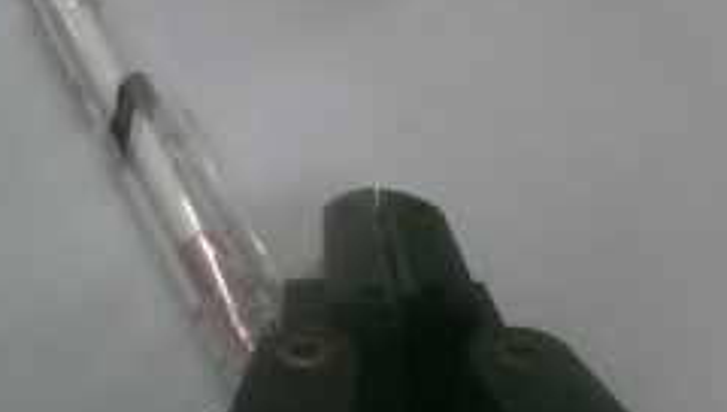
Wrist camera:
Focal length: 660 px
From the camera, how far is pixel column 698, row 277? around 13.6 centimeters
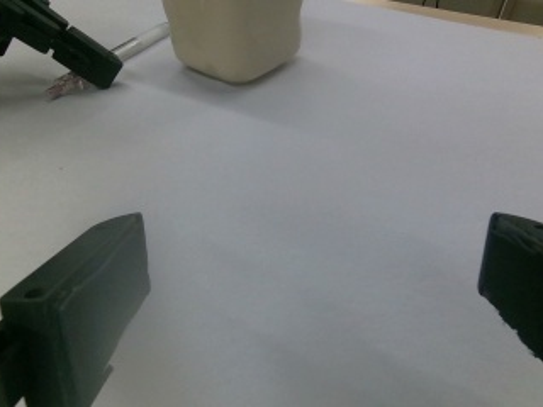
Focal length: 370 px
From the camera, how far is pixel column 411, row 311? around 13.7 centimeters
